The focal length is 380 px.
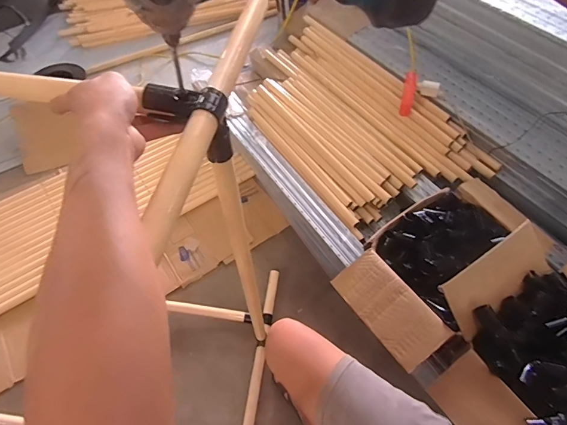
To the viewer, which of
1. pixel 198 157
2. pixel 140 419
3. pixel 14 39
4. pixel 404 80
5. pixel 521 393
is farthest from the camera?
pixel 14 39

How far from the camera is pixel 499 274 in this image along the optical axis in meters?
0.834

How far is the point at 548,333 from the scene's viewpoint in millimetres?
777

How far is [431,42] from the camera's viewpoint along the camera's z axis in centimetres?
133.1

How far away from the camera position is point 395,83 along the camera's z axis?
4.415ft

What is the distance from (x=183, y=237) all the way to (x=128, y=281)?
1.112 metres

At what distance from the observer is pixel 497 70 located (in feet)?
4.067

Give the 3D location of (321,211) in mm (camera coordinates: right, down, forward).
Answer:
(117, -5, 1166)

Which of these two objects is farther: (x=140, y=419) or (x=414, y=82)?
(x=414, y=82)

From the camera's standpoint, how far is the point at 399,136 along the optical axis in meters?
1.274

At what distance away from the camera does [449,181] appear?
1.221m

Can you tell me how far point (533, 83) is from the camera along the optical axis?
116.8cm

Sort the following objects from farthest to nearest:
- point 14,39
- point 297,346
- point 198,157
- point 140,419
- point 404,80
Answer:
1. point 14,39
2. point 404,80
3. point 297,346
4. point 198,157
5. point 140,419

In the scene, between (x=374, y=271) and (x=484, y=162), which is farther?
(x=484, y=162)

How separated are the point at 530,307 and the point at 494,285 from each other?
0.096m

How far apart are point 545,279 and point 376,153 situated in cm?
58.5

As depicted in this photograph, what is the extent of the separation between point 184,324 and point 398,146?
867mm

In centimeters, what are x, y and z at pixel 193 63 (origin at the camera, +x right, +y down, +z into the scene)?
(-42.9, -71.0, 183.0)

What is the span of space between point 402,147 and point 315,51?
57.2 centimetres

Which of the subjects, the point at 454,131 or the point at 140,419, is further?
the point at 454,131

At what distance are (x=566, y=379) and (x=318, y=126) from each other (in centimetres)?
94.1

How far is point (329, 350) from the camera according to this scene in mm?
629

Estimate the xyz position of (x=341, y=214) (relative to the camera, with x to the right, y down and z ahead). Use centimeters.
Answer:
(17.4, 0.6, 114.1)
